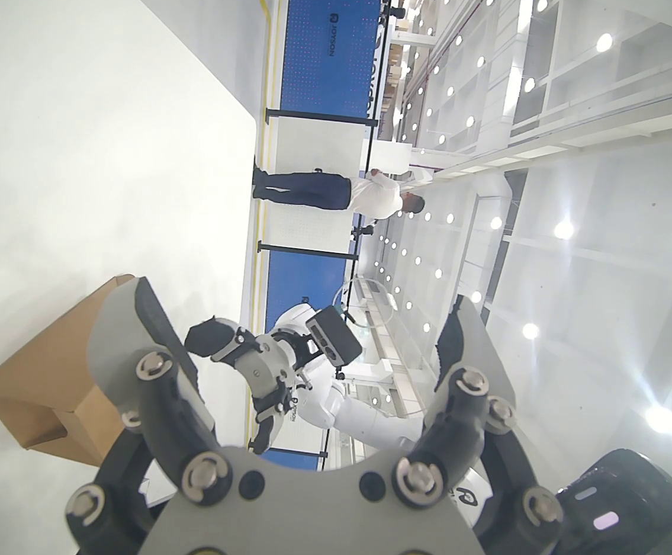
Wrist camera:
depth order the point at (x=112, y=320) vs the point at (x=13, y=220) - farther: the point at (x=13, y=220)
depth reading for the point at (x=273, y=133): 3055 millimeters
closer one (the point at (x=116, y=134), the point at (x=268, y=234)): the point at (x=116, y=134)
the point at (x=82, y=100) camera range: 219 millimeters
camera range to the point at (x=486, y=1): 4239 millimeters
